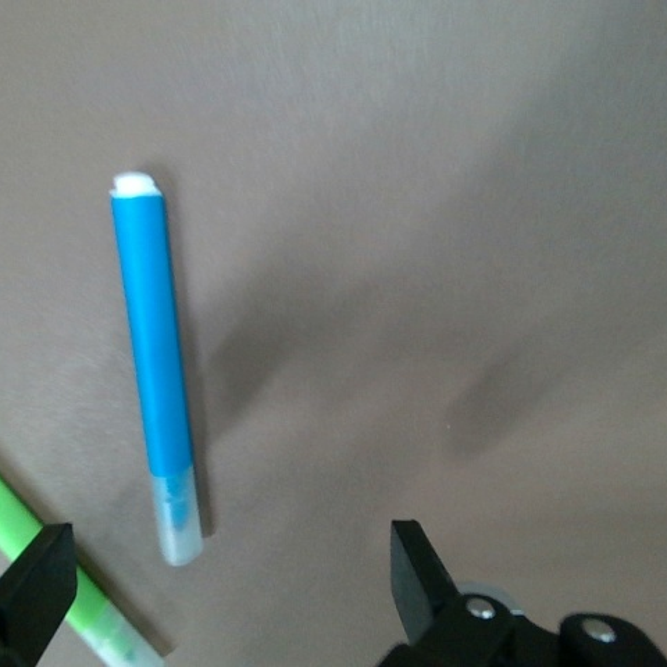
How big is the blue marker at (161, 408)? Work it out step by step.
Physical size ≈ 13.3 cm
Edge pixels: (134, 173), (179, 565)
Apparent size = √((179 - 134)² + (565 - 173)²) = 395 px
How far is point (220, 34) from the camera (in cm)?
15.7
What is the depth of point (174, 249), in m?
0.174
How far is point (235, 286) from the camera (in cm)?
17.5
